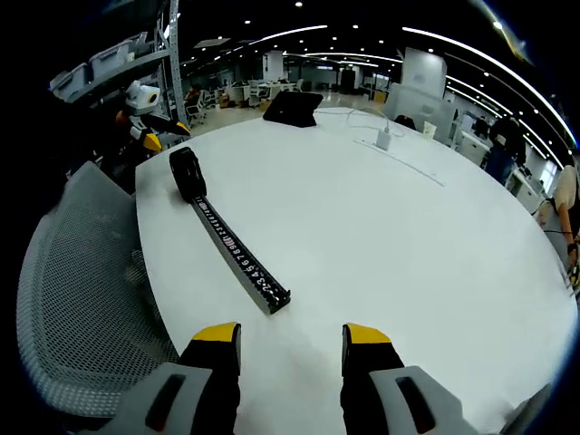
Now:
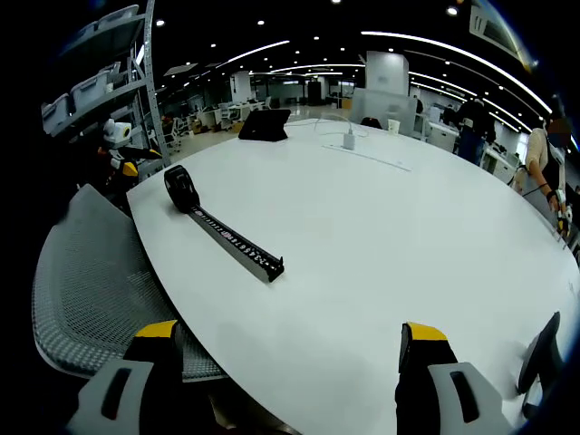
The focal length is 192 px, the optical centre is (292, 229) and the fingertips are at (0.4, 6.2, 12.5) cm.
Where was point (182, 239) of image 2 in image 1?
[183, 237]
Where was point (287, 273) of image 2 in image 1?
[292, 306]
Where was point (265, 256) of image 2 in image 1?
[271, 281]
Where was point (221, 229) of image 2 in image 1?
[224, 233]
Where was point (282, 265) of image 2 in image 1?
[289, 297]
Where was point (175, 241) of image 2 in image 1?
[175, 238]
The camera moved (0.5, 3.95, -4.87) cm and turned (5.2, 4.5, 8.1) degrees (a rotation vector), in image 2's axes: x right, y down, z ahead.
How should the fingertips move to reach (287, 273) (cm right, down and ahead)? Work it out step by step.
Same point in image 1: (292, 306)
Lens distortion: small
Corrected for the turn = (292, 306) rotated by (-5.2, -4.5, -8.1) degrees = (289, 327)
Shift in y = 327 - 273 = 54 px
Pixels from centre = 327 - 229 = 98 px
Depth = (focal length * move down - pixels from centre * move ahead) / shift = (192 * 3.95 - 98 * (-4.87)) / 54 = (758.4 - (-477.26)) / 54 = 1235.66 / 54 = 22.9 cm
Right of the camera: about -0.5 cm
Down from the camera: about 5.4 cm
Offset = (right, down, depth) - fingertips = (-0.5, 5.4, 22.9) - (0.4, 6.2, 12.5) = (-0.9, -0.8, 10.4) cm
Would closing now pinch that exact spot? no
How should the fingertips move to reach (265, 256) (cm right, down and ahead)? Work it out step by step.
Same point in image 1: (271, 281)
Lens distortion: small
Corrected for the turn = (271, 281) rotated by (-5.2, -4.5, -8.1) degrees = (264, 305)
Shift in y = 305 - 256 = 49 px
Pixels from centre = 305 - 229 = 76 px
Depth = (focal length * move down - pixels from centre * move ahead) / shift = (192 * 3.95 - 76 * (-4.87)) / 49 = (758.4 - (-370.12)) / 49 = 1128.52 / 49 = 23.0 cm
Right of the camera = (x - centre x) * depth / focal length = (265 - 292) * 23.0 / 192 = -3.2 cm
Down from the camera = (y - centre y) * depth / focal length = (256 - 229) * 23.0 / 192 = 3.2 cm
Offset = (right, down, depth) - fingertips = (-3.2, 3.2, 23.0) - (0.4, 6.2, 12.5) = (-3.6, -3.0, 10.5) cm
Would closing now pinch that exact spot? no
